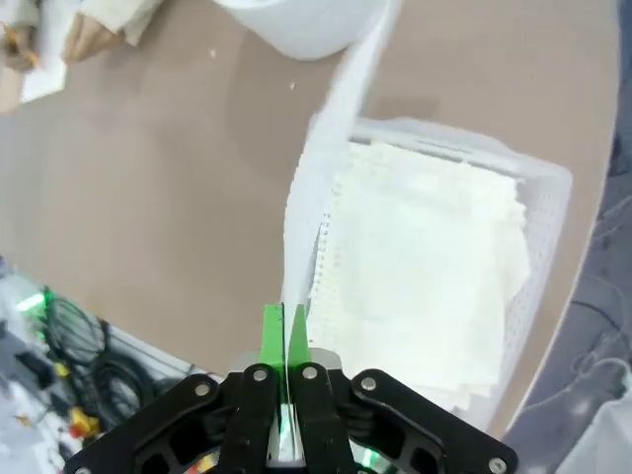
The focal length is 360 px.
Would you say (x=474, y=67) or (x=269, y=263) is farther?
(x=269, y=263)

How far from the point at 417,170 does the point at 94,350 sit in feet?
2.564

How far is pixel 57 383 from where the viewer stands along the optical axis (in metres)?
0.780

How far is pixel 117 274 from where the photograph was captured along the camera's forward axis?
17.65 inches

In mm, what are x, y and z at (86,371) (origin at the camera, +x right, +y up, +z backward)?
(-555, -307, -707)

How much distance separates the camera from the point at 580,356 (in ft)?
3.644

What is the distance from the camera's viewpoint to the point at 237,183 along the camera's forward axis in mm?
374

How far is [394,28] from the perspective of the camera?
0.991 feet

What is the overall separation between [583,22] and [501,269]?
11.20 inches

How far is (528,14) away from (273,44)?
0.866 ft

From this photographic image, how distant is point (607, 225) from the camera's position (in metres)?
0.998

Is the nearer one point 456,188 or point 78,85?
point 456,188

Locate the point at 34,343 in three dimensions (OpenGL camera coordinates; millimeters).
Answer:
(-716, -249, -687)

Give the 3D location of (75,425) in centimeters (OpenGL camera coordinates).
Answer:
(-63.7, -47.7, -71.3)

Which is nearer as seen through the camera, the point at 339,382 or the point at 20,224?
the point at 339,382

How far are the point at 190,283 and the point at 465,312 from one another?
311 millimetres

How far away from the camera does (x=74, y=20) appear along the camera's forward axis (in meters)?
0.285

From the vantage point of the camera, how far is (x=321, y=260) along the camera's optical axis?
0.338m

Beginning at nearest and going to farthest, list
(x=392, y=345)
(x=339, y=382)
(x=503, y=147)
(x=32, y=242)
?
(x=339, y=382) → (x=503, y=147) → (x=392, y=345) → (x=32, y=242)

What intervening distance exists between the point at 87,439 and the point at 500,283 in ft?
3.372

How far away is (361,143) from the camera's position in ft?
1.008

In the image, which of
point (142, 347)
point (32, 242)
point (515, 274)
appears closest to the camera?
point (515, 274)

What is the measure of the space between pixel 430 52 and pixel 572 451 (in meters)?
1.820
